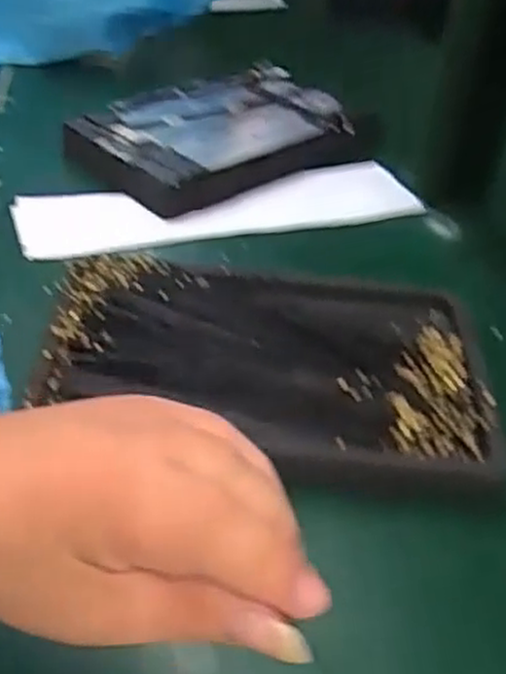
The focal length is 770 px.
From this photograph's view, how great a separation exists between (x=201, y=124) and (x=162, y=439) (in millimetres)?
490

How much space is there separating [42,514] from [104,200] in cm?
43.5

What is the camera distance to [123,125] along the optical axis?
63.4cm

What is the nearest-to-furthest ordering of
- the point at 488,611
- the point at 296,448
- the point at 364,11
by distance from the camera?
the point at 488,611 < the point at 296,448 < the point at 364,11

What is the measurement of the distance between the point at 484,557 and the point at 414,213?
30.5cm

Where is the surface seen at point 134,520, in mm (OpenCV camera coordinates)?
(-29, 46, 188)

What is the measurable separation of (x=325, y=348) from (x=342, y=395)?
4.3 centimetres

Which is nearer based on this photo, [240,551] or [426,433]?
[240,551]

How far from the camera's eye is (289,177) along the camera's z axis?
0.627 meters

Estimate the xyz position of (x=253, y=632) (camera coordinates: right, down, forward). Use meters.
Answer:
(0.000, 0.076, 0.197)

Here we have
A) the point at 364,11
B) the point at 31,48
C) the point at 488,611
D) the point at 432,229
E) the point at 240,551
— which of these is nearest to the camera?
the point at 240,551

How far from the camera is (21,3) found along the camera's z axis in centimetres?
76.4

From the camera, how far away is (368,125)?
0.653 metres

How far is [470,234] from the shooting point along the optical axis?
584 mm

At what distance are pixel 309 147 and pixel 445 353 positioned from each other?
0.258 metres

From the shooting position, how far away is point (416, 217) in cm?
58.8

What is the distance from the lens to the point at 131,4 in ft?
2.454

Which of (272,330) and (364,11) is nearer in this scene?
(272,330)

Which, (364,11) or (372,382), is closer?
(372,382)

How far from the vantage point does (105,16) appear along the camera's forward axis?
2.494ft

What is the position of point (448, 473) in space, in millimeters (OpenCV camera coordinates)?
(93, 66, 381)

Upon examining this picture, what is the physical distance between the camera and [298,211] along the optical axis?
0.584m
